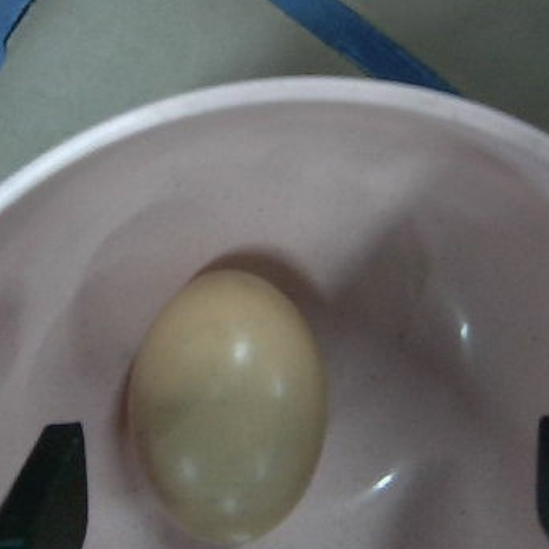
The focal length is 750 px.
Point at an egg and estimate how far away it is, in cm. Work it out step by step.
Position in the image: (228, 380)
Edge pixels: (128, 406), (326, 406)
Span in pixels = 326 − 128 = 198 px
Physical span ≈ 4.3 cm
Distance from the camera = focal length × physical span ÷ span in pixels = 750 × 4.3 ÷ 198 = 16.3 cm
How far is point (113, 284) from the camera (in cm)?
17.0
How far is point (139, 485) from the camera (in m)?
0.181
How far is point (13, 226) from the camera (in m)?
0.134
